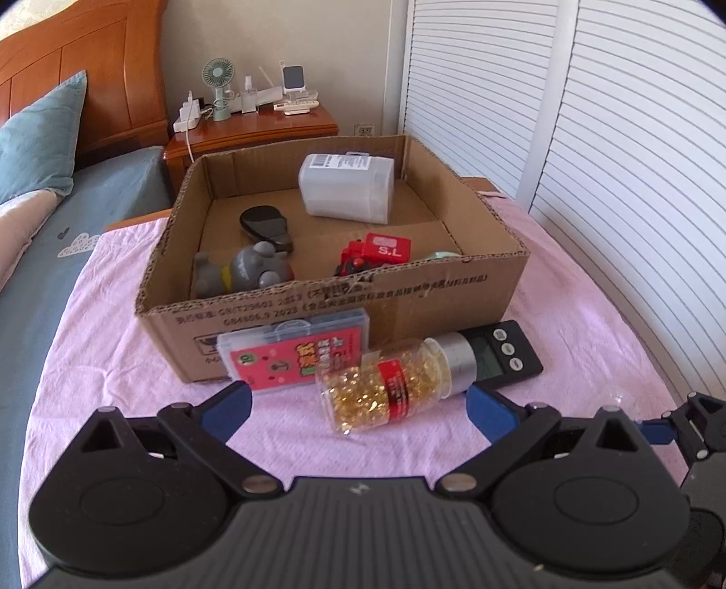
Operator: What's the z-distance of the surface at (172, 400) from the camera?
A: 373 millimetres B: 206 millimetres
Robot: B
Operator: Which is further into the scene, the surface at (591, 216) or the surface at (182, 438)?
A: the surface at (591, 216) B: the surface at (182, 438)
Robot: A
Operator: Is the camera closer to the surface at (476, 238) than to the surface at (97, 397)?
A: Yes B: No
Robot: B
Operator: What depth does the camera see the surface at (571, 345) at?
A: 805 millimetres B: 1454 millimetres C: 247 millimetres D: 446 millimetres
Robot: C
Operator: distance from camera to the surface at (550, 383)?
A: 157 millimetres B: 222 millimetres
Robot: B
Operator: what is distance between the surface at (172, 400) and the surface at (591, 216)
A: 980 millimetres B: 623 millimetres
Robot: B
